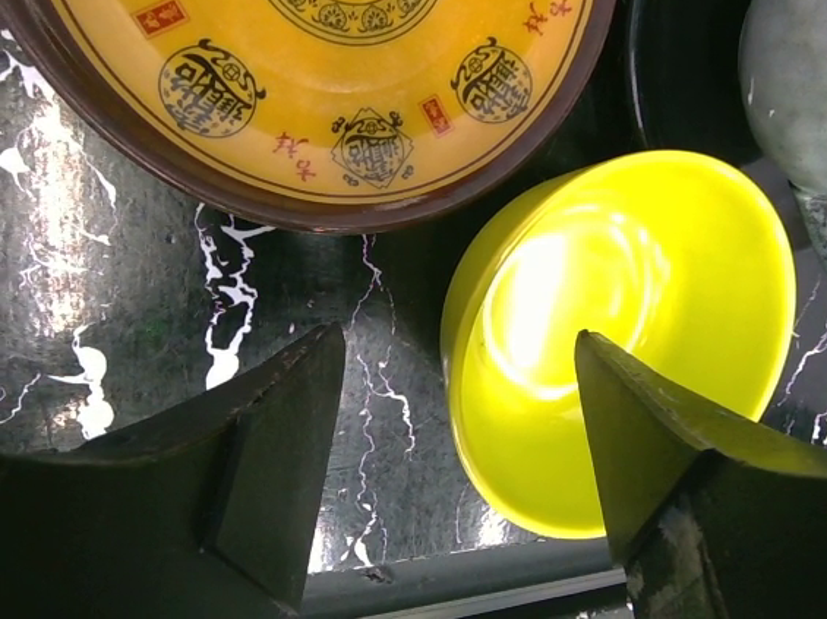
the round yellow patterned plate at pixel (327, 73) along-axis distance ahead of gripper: 5.6 centimeters.
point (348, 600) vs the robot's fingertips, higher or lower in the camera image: Lower.
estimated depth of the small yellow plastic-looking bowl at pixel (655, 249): 19.7 centimeters.
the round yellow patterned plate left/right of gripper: Left.
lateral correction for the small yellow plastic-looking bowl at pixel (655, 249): 6.5 centimeters to the right.
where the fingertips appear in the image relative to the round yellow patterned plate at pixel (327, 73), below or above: Below.
